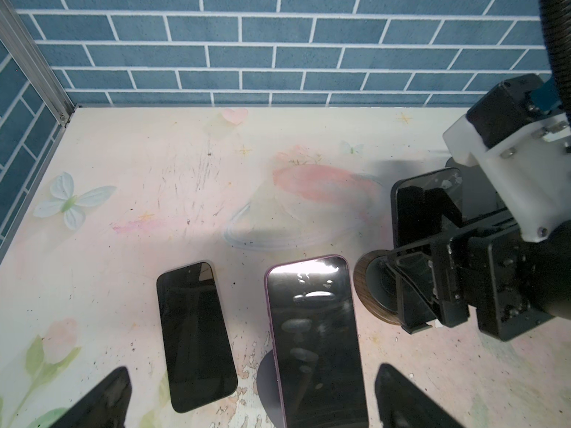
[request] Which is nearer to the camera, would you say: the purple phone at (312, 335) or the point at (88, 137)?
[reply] the purple phone at (312, 335)
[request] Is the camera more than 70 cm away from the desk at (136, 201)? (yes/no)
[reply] no
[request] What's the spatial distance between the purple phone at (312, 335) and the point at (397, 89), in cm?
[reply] about 54.7 cm
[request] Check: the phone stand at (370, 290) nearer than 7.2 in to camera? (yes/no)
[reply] no
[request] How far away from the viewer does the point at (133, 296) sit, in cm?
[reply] about 28.7 cm
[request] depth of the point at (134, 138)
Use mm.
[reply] about 433 mm
